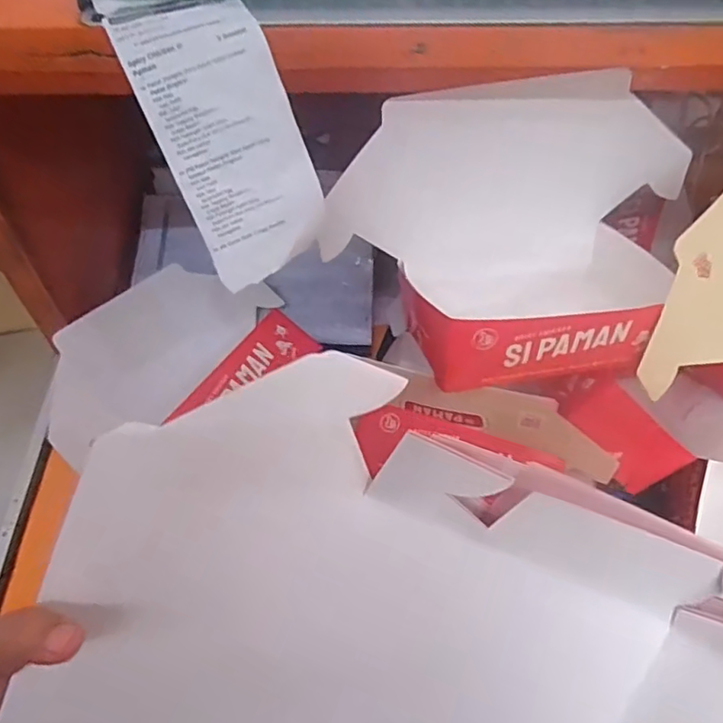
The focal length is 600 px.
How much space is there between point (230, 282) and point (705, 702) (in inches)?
13.34

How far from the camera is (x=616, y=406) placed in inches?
17.94

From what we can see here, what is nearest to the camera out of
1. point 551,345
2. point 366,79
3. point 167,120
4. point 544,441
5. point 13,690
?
point 13,690

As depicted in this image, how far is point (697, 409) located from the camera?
19.90 inches

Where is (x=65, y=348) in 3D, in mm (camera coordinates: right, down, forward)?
(-283, -13, 570)

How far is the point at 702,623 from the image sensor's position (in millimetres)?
292

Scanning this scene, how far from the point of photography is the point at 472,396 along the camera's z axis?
0.47m

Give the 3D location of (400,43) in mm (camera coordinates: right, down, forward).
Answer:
(24, -191, 357)

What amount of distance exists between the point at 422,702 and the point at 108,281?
21.80 inches

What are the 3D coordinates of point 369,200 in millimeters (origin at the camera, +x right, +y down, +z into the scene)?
(6, -123, 456)

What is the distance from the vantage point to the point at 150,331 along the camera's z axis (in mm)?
639

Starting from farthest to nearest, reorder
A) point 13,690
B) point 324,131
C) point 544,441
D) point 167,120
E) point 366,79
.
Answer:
point 324,131
point 544,441
point 366,79
point 167,120
point 13,690

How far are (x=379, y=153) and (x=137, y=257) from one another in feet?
1.41

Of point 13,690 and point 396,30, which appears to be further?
point 396,30

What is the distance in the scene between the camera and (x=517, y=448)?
1.951 ft

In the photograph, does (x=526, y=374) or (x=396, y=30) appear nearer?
(x=396, y=30)

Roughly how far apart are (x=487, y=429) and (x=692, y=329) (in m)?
0.17

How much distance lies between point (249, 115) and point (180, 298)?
1.123 feet

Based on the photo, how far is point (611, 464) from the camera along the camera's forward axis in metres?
0.48

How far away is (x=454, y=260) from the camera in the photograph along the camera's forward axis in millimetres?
508

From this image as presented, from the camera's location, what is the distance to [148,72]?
330mm

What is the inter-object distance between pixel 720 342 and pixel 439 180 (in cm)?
23.9
